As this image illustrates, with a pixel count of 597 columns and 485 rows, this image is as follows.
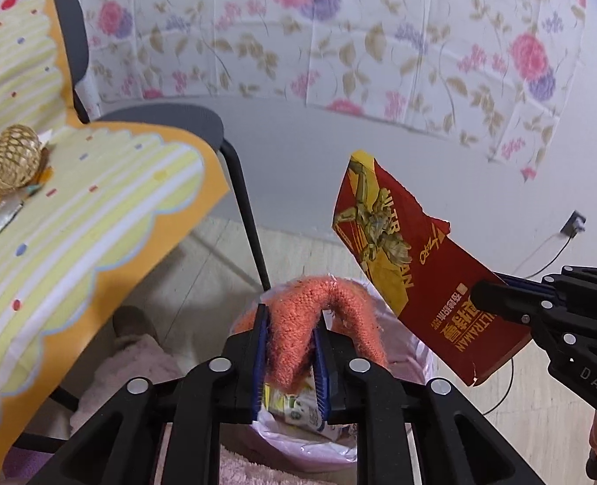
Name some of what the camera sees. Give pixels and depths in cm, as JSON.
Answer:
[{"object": "grey chair", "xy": [178, 119], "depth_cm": 30.7}, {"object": "torn red wrapper", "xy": [406, 264], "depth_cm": 17.6}]

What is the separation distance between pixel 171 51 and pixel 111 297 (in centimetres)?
59.5

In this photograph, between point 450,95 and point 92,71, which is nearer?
point 450,95

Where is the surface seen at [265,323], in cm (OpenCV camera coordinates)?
(-1.2, 3.1, 10.0)

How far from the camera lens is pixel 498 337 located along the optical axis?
0.123m

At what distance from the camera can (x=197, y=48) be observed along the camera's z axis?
0.462 m

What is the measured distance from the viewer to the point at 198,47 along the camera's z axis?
0.459 meters

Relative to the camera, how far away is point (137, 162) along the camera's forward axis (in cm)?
24.2

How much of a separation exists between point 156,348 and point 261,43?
0.621 meters

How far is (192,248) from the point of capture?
76.8cm

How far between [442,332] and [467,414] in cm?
11.8

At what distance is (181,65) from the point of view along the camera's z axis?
0.497 meters

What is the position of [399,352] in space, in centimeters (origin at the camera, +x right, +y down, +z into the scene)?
(15.4, 16.5, 36.5)

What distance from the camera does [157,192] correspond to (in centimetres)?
22.6

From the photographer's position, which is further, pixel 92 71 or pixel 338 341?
pixel 92 71

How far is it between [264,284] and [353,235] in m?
0.436

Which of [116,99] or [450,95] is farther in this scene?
[116,99]

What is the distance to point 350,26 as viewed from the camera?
1.257 ft
